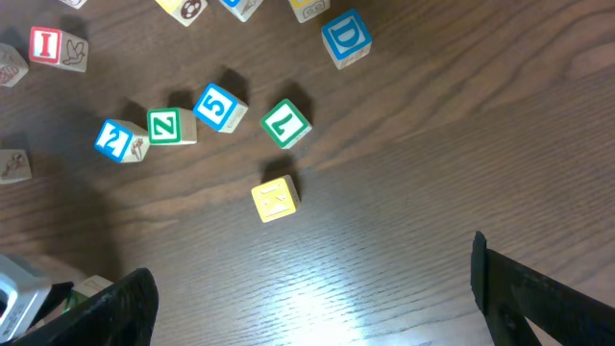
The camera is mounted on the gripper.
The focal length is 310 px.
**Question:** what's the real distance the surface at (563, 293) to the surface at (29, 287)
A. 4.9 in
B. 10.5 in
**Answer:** B

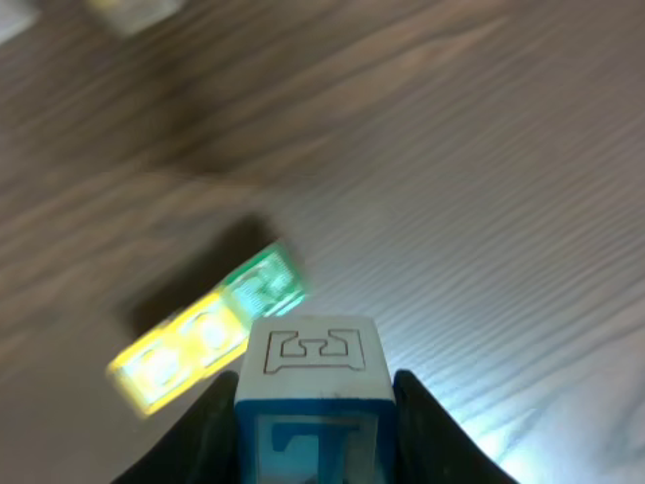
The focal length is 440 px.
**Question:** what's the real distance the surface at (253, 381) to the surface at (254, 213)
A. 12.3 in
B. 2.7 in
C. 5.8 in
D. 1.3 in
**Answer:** C

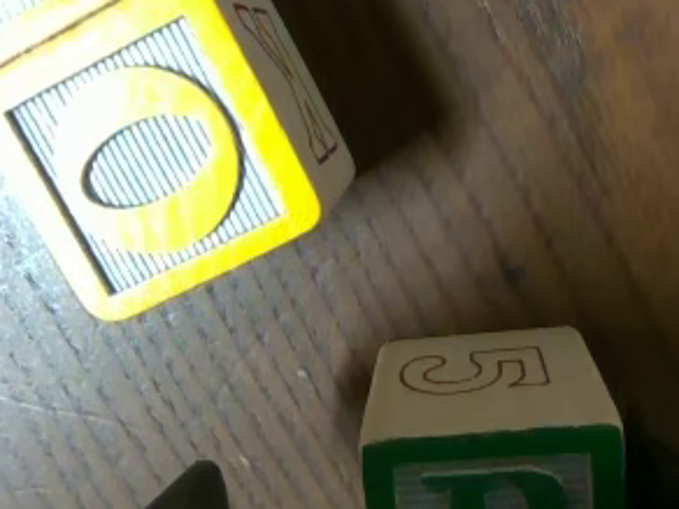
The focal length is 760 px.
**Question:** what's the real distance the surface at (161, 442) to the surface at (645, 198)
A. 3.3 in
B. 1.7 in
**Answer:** A

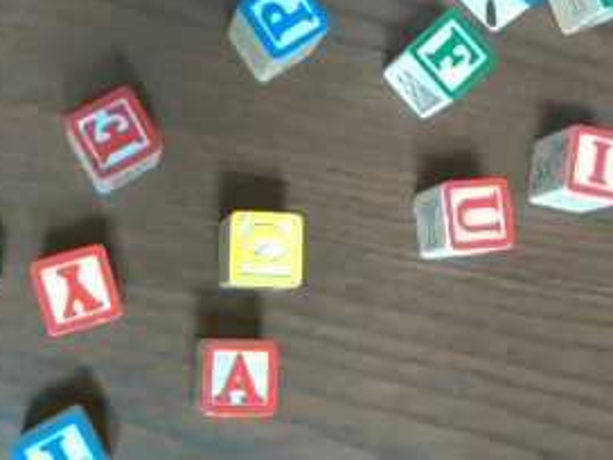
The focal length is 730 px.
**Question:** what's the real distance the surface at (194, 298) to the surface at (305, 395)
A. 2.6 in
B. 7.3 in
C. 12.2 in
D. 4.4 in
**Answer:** A

